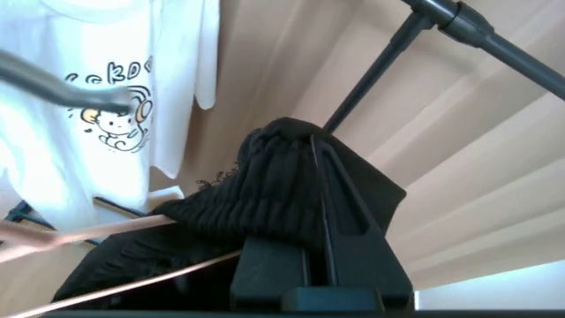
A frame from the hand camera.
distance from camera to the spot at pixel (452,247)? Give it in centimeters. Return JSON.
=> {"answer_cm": 106.1}
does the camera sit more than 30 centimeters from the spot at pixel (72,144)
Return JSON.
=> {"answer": true}
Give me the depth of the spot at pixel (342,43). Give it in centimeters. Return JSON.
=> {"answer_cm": 56.4}
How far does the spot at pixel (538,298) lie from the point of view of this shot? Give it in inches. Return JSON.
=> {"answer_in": 36.8}
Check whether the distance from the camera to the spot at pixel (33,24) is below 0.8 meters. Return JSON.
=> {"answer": true}
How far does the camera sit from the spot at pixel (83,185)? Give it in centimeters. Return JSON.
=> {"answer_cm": 67.6}
